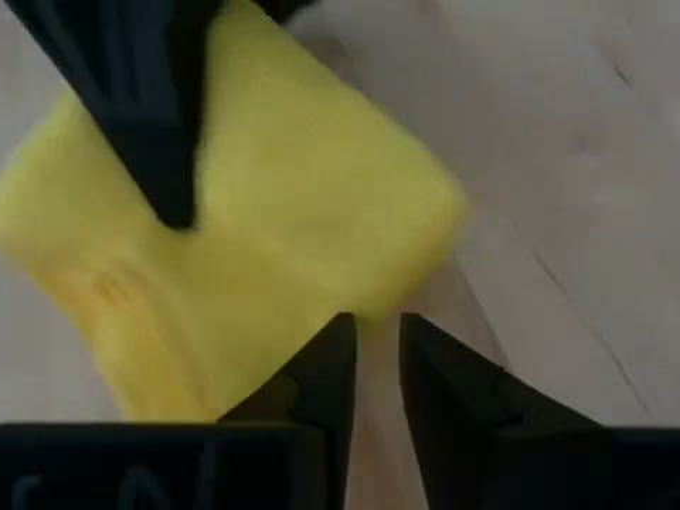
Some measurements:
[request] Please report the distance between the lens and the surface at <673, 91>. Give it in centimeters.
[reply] 17.0 cm
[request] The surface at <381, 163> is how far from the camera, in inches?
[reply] 4.6 in
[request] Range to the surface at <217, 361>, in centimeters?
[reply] 12.1 cm
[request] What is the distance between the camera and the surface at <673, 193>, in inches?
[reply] 6.1 in
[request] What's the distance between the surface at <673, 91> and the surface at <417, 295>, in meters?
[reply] 0.127 m
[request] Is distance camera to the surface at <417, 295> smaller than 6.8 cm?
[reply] no
